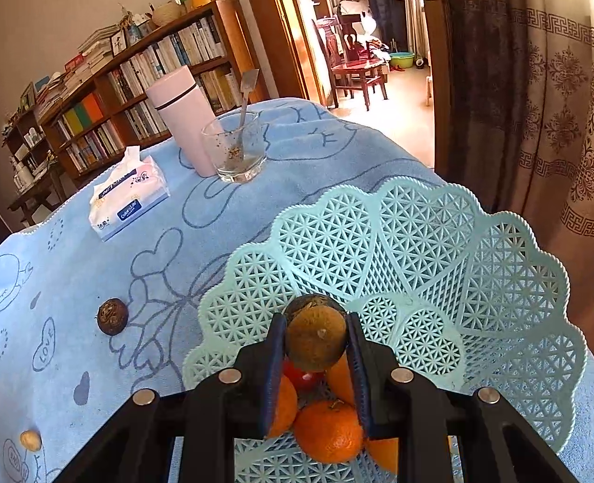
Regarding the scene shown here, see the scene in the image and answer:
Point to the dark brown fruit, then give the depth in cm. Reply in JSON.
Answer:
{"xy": [112, 316], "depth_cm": 23.2}

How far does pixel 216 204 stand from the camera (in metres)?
0.33

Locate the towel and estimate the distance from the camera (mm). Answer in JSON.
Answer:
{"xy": [153, 225], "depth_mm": 339}

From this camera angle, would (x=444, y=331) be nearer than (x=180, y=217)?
Yes

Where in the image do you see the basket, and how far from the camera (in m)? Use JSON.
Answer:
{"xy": [433, 244], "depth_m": 0.176}

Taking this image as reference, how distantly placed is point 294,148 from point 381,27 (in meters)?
4.34

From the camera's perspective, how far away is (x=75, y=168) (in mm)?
1626

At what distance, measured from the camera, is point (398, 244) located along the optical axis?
0.19 meters

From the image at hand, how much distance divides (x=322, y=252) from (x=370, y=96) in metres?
2.91

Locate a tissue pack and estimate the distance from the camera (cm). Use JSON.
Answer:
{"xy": [127, 199], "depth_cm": 35.0}

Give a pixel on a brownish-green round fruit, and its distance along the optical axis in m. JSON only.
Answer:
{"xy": [315, 334], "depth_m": 0.106}

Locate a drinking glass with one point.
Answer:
[235,150]

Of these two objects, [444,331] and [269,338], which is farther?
[444,331]

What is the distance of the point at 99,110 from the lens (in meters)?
1.31

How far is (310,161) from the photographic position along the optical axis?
0.33 meters

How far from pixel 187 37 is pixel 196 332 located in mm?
1304

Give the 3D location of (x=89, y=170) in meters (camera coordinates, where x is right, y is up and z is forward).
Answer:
(-1.468, 0.509, 1.593)

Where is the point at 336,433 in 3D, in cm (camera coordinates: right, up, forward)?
(1.8, -9.2, 11.5)

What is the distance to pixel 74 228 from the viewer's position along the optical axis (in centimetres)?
41.3

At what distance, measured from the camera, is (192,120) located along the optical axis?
328mm

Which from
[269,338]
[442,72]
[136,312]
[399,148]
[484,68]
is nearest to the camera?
[269,338]

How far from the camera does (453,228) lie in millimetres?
164

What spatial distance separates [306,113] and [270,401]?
1.430 feet
